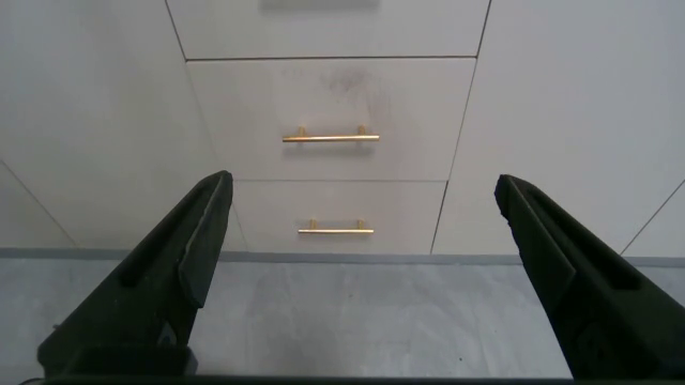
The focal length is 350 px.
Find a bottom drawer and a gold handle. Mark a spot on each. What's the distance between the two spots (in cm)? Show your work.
Bottom drawer: pixel (276, 206), depth ≈ 69.3 cm
Gold handle: pixel (362, 137), depth ≈ 55.4 cm
Offset in the image plane ≈ 19.9 cm
Depth offset = 69.3 - 55.4 = 13.9 cm
Total distance = √(offset in the image plane² + depth offset²) = √(19.9² + 13.9²) = 24.3 cm
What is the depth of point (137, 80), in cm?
50.4
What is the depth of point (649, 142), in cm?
57.9
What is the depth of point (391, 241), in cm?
77.8
